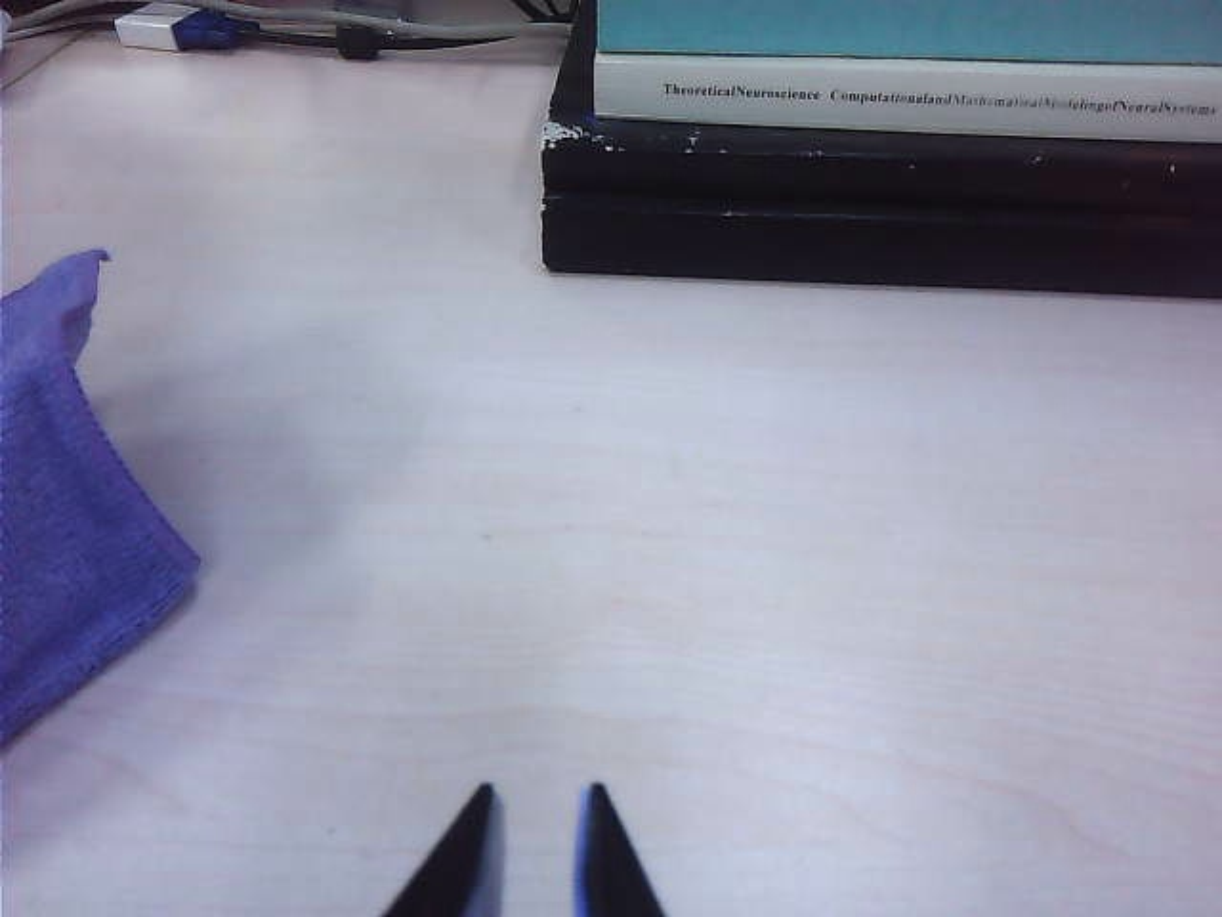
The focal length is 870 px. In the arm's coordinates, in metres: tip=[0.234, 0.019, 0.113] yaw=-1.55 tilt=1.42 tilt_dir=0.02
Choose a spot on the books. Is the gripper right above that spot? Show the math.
Books: at (877, 174)
Going straight down, the gripper lands: below the image
Gap right in the image ≈ 0.098 m
Gap up in the image ≈ 0.271 m
Image right, in the arm's axes = (cos(yaw), sin(yaw)) = (cos(-1.55), sin(-1.55)) = (0.021, -1.000)
Image up, in the arm's axes = (-sin(yaw), cos(yaw)) = (1.000, 0.021)
Move = gap right * image right + gap up * image up = 0.098 * (0.021, -1.000) + 0.271 * (1.000, 0.021) = (0.273, -0.092) m
Goal = tip + move = (0.234, 0.019) + (0.273, -0.092) = (0.507, -0.073) m
Length of the move = sqrt(0.273^2 + (-0.092)^2) = 0.288 m
Lined up (within 0.02 m)? 0.288 >= 0.02, so no
